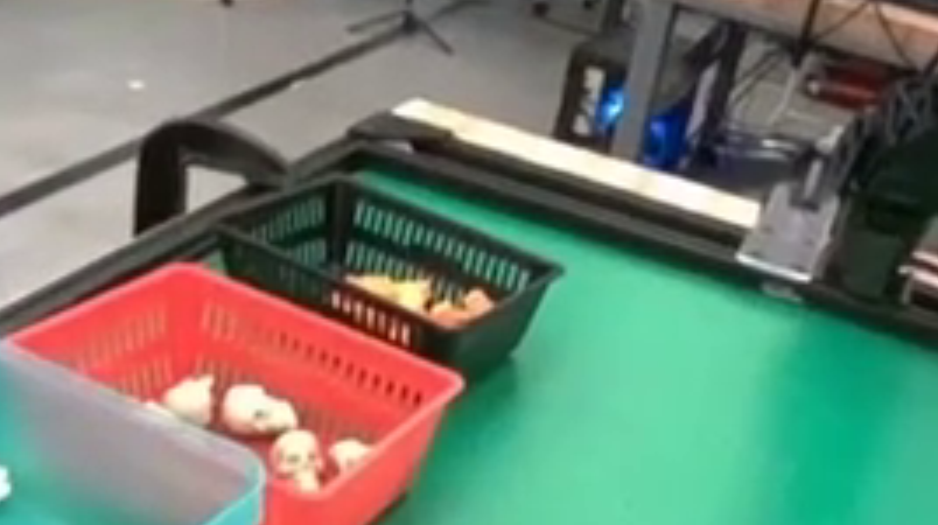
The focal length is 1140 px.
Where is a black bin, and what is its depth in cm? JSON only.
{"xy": [334, 232], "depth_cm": 65.7}
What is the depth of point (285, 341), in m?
0.507
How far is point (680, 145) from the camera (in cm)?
290.7
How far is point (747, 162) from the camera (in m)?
3.067
